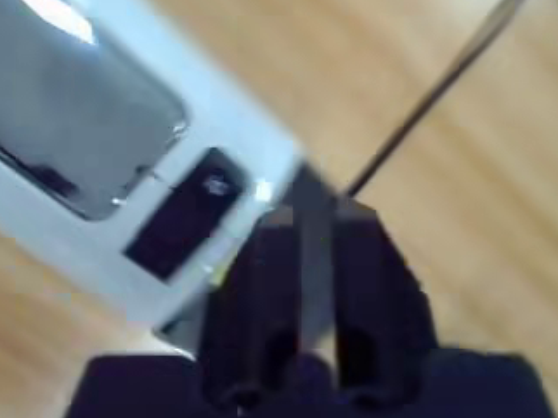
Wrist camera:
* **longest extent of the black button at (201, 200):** 5 cm
